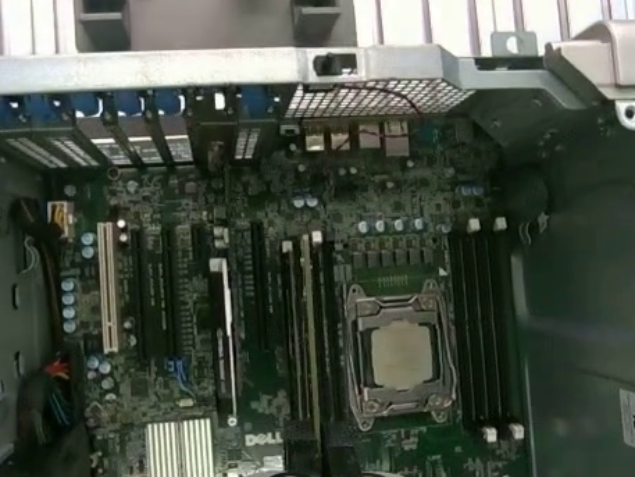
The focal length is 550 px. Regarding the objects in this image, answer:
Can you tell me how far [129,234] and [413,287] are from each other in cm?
20.3

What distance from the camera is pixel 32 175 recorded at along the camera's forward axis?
0.338 meters

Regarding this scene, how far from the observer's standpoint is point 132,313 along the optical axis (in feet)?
1.207

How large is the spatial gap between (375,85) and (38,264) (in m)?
0.235

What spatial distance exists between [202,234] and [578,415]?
270mm

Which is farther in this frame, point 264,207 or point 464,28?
point 464,28

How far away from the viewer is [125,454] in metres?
0.362

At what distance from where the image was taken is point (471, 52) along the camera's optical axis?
0.443 meters

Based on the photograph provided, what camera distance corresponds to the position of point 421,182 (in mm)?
409

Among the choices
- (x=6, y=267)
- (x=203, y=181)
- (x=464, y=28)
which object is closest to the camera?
(x=6, y=267)

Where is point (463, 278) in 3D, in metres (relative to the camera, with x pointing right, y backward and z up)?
(0.106, -0.410, -0.029)

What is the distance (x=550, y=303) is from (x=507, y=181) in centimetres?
9.3

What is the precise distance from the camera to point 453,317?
40.9 cm

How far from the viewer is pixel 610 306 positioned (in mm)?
318

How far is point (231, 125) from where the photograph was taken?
28.3 cm

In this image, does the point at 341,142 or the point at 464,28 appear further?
the point at 464,28

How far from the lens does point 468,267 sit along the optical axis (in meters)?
0.410

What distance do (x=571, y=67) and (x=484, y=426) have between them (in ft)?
0.820

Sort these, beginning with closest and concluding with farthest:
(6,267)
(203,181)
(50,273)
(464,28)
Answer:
(6,267) → (50,273) → (203,181) → (464,28)

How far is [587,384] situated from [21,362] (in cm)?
33.6

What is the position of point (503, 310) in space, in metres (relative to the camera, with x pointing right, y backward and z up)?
(0.137, -0.414, -0.053)

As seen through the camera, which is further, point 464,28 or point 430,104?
point 464,28

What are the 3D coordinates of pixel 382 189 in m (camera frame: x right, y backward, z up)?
(0.047, -0.402, 0.035)
